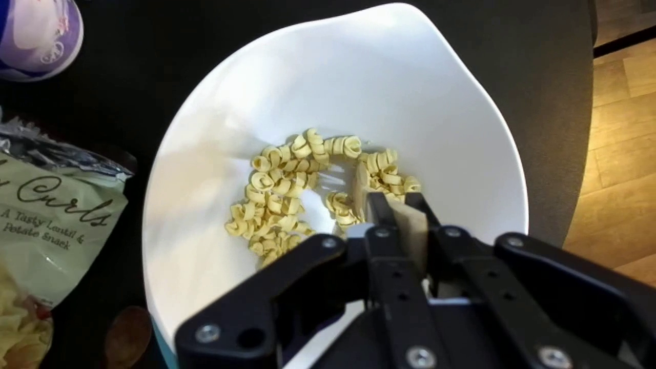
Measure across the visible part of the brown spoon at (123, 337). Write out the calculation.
Real size: about 4.2 cm
Edge pixels: (108, 330), (146, 348)
Size in pixels = sqrt((146 - 108)^2 + (348 - 330)^2) = 42 px
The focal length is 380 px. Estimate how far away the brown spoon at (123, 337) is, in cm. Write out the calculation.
Depth = focal length * real size / size in pixels = 380 * 4.2 / 42 = 38.0 cm
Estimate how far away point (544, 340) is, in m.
0.07
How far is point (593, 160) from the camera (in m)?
1.40
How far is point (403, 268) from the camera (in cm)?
10.1
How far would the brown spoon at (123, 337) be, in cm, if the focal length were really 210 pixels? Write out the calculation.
Depth = focal length * real size / size in pixels = 210 * 4.2 / 42 = 21.0 cm
